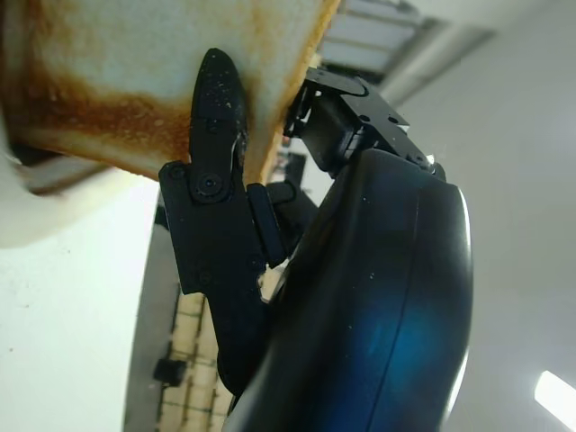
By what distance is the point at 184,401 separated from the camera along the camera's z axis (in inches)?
100.20

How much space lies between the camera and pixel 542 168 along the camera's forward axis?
2095 millimetres

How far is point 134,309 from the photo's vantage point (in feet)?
1.671

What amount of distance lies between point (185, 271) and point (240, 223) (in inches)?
0.76

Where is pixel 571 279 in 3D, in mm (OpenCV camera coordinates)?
(1976, 459, 1749)

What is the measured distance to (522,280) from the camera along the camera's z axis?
80.89 inches

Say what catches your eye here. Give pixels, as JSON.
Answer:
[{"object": "toast", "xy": [118, 54]}]

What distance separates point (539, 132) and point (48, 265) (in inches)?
123.28

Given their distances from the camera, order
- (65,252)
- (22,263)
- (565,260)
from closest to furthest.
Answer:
1. (22,263)
2. (65,252)
3. (565,260)

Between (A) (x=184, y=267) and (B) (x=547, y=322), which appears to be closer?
(A) (x=184, y=267)

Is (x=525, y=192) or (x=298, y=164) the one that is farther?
(x=298, y=164)

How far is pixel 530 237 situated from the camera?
6.783 ft

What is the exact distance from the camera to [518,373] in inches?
75.40

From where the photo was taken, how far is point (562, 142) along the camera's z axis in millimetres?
1985

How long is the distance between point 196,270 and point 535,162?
9.874ft

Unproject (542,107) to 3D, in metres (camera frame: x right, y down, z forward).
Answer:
(2.201, -0.863, 2.188)

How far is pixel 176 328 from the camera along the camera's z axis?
2.497 metres

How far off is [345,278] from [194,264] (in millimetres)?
40
